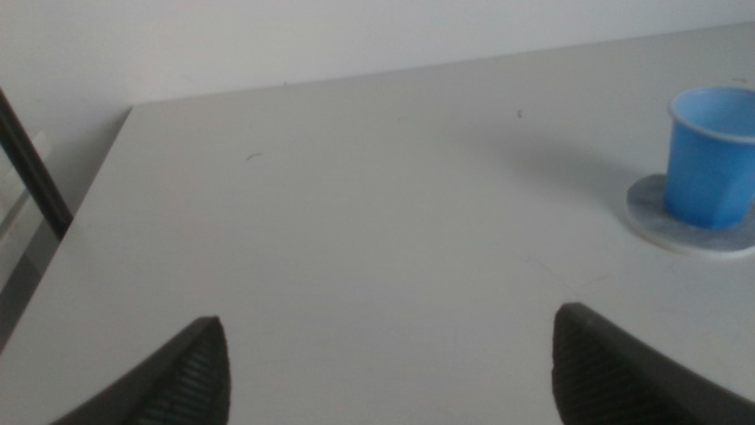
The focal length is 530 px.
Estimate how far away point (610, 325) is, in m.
0.10
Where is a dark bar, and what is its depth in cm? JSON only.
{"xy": [28, 165], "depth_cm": 43.6}
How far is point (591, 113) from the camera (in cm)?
52.7
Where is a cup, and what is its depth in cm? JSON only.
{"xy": [711, 156], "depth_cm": 33.1}
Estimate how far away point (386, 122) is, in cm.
55.2
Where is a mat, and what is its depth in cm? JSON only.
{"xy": [675, 231], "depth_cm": 36.4}
